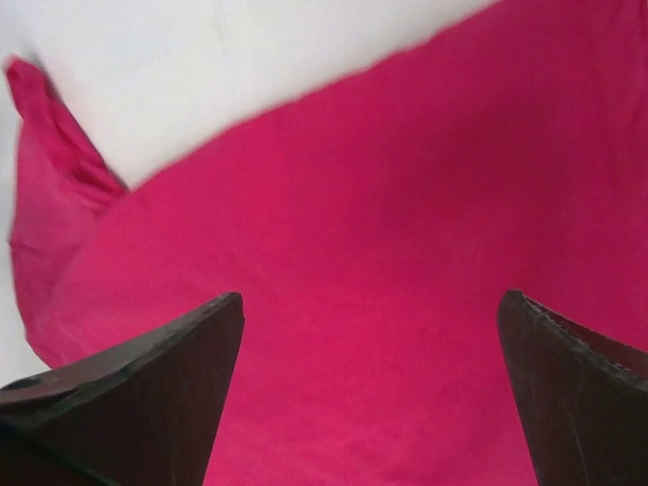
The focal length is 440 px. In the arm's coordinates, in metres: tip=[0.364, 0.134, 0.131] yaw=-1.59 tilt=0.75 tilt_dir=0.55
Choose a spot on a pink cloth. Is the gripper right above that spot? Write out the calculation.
Pink cloth: at (458, 179)
Spot straight below the gripper: (457, 226)
Gap right in the image ≈ -0.001 m
Gap up in the image ≈ 0.027 m
Image right, in the arm's axes = (cos(yaw), sin(yaw)) = (cos(-1.59), sin(-1.59)) = (-0.019, -1.000)
Image up, in the arm's axes = (-sin(yaw), cos(yaw)) = (1.000, -0.019)
Move = gap right * image right + gap up * image up = -0.001 * (-0.019, -1.000) + 0.027 * (1.000, -0.019) = (0.027, 0.000) m
Target = tip + move = (0.364, 0.134) + (0.027, 0.000) = (0.391, 0.134) m
Length of the move = sqrt(0.027^2 + 0.000^2) = 0.027 m
Lined up (within 0.02 m)? 0.027 >= 0.02, so no
